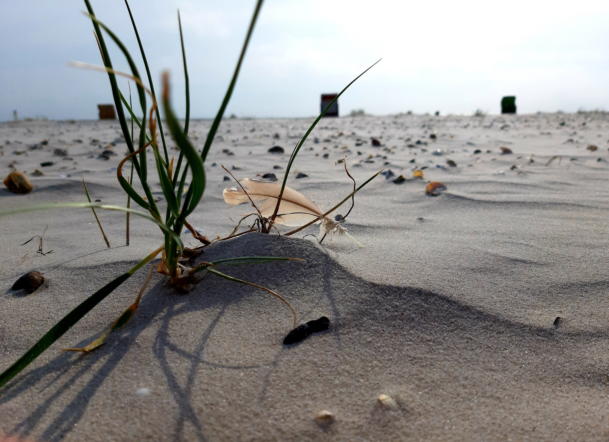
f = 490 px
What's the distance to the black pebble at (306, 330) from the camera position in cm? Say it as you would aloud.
twenty-four centimetres
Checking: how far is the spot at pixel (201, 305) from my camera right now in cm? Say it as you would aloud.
twenty-six centimetres
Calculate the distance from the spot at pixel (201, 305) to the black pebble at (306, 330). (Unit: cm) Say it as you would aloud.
six centimetres
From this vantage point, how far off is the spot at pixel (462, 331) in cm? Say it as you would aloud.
twenty-five centimetres
